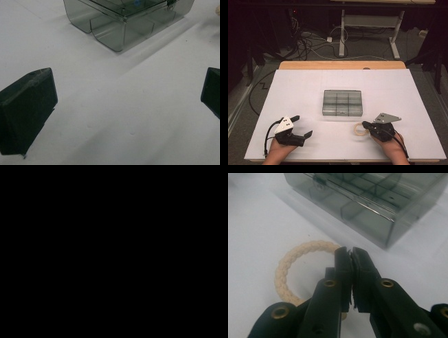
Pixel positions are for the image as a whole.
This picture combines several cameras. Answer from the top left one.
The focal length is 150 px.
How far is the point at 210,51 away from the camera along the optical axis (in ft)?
0.660

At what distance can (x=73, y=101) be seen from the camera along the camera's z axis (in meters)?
0.144

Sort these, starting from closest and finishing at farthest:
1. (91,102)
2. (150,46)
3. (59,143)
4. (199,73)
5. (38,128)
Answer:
(38,128) → (59,143) → (91,102) → (199,73) → (150,46)

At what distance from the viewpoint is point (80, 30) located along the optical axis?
23.0 cm

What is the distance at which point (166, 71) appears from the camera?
17.2 cm

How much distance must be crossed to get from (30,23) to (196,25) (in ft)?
0.908

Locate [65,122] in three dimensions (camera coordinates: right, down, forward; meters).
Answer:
(-0.038, 0.034, 0.130)

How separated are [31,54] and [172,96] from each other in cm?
17.2

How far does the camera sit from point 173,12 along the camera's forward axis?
0.742 feet

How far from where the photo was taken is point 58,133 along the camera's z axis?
0.123 m

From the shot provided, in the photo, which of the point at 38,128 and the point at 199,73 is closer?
the point at 38,128

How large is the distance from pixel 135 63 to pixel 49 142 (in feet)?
0.401

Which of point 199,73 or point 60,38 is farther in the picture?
point 60,38

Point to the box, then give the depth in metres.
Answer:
[123, 21], 0.162 metres

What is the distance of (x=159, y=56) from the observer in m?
0.191

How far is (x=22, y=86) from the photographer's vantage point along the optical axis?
0.215ft

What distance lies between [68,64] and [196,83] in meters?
0.149

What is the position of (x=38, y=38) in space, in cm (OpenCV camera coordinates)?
(-9.9, -6.1, 21.4)
